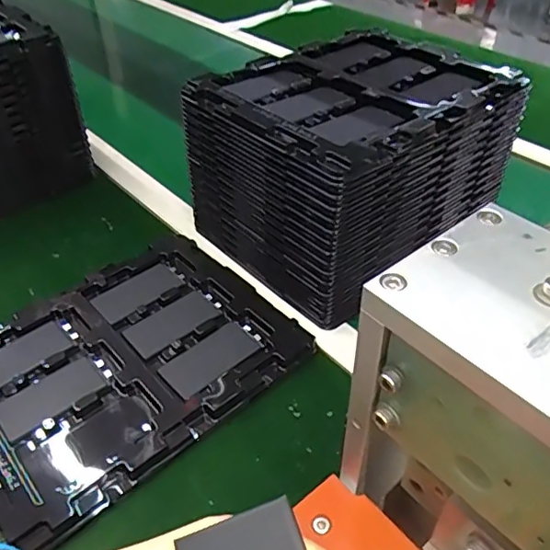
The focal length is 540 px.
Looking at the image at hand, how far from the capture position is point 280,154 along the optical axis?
0.43 m

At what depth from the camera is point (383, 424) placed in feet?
0.73

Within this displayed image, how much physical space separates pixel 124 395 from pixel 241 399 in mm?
97

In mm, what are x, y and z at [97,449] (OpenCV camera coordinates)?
(-135, 133, 412)

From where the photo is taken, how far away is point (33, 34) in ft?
1.92

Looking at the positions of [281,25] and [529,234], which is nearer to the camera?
[529,234]

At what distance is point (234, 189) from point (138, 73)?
0.85 metres

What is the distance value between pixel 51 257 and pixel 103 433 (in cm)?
26.0

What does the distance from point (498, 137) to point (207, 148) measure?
286 millimetres

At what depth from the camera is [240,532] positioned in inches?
7.68

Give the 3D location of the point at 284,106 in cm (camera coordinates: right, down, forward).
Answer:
(0.9, -15.0, 48.1)

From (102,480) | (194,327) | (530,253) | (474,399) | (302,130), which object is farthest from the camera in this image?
(194,327)

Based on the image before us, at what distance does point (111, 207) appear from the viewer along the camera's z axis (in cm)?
66.0

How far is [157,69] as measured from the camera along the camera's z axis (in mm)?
1157

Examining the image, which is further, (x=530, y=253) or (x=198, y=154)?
(x=198, y=154)

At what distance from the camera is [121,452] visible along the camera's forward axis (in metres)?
0.41

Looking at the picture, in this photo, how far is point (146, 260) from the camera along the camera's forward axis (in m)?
0.56

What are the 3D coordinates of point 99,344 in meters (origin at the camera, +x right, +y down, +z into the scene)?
(-0.157, 0.062, 0.485)

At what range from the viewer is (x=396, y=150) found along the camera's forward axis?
16.85 inches

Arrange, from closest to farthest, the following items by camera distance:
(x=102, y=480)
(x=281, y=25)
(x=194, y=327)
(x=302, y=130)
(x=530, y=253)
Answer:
(x=530, y=253) < (x=102, y=480) < (x=302, y=130) < (x=194, y=327) < (x=281, y=25)

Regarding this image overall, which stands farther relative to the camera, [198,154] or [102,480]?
[198,154]

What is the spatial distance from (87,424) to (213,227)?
24.1 cm

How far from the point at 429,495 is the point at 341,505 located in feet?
0.14
